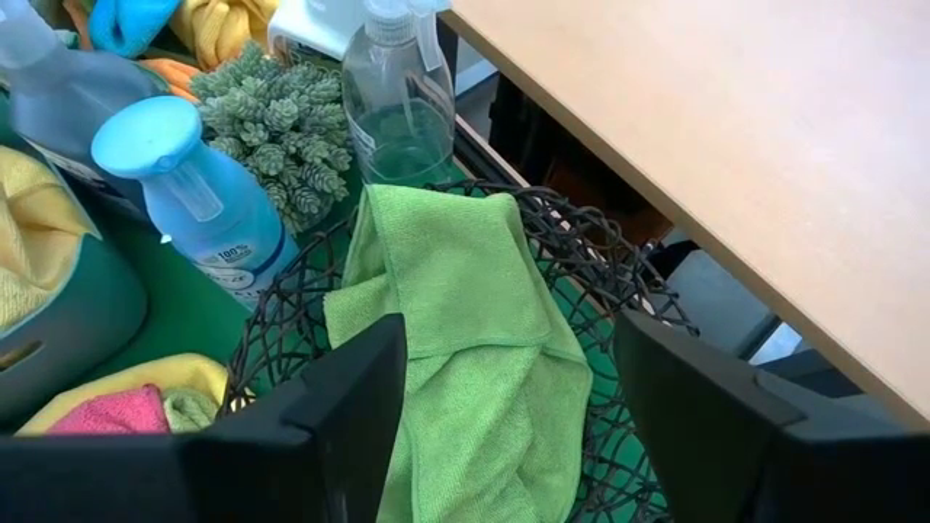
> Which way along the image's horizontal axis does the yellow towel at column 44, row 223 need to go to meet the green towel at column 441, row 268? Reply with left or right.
right
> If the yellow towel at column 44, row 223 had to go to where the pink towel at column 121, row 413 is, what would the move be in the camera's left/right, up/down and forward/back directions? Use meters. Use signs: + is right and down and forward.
0.082, 0.133, -0.033
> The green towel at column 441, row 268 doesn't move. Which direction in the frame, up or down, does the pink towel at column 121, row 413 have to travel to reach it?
up
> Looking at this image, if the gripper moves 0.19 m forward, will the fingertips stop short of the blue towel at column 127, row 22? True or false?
true
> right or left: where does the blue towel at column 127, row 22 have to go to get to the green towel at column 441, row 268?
right
